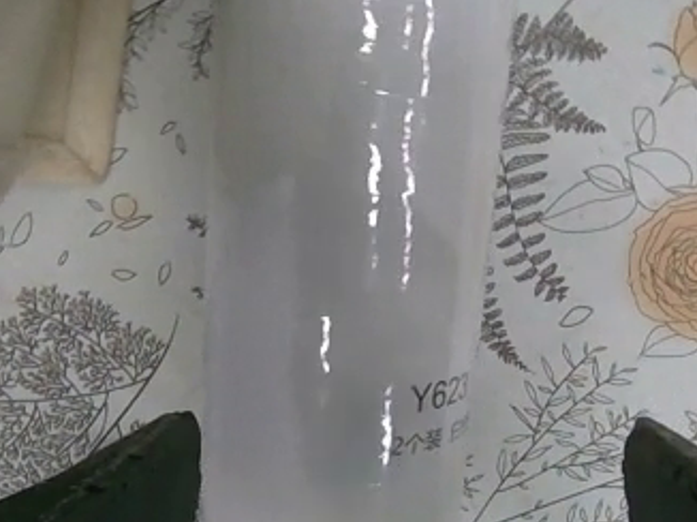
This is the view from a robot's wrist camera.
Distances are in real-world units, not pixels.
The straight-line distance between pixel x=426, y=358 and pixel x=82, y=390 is 12.1cm.
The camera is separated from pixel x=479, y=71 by 17.7cm.
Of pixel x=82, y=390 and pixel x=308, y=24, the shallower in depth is pixel x=308, y=24.
